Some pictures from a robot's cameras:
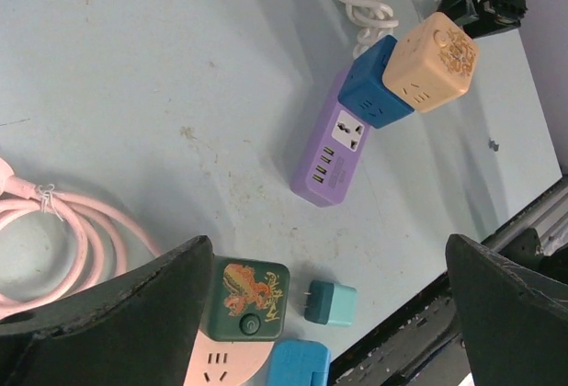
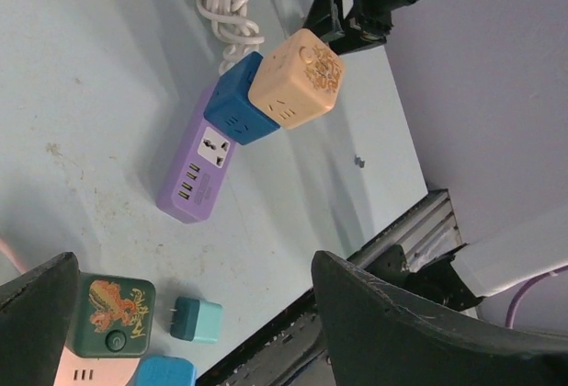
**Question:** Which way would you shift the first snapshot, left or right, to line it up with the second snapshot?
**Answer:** left

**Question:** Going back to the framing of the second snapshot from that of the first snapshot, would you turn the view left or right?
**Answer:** right

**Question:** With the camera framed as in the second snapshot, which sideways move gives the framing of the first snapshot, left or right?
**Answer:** left

